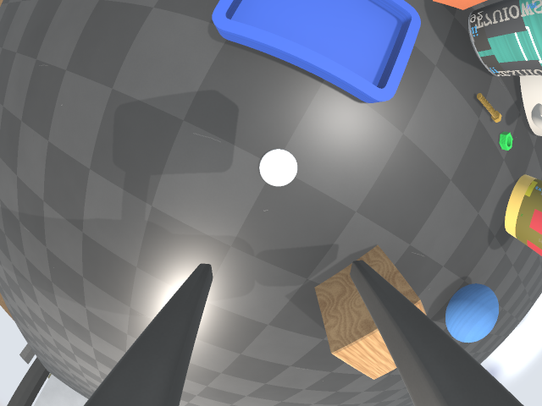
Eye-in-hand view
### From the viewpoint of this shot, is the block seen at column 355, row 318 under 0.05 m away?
No

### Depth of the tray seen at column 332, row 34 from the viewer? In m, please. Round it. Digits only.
0.08

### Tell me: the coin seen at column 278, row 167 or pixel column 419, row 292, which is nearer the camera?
coin seen at column 278, row 167

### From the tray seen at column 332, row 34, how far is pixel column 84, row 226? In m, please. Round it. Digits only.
0.20

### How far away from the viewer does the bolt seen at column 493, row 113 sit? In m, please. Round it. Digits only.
0.09

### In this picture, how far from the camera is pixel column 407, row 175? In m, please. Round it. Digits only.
0.11

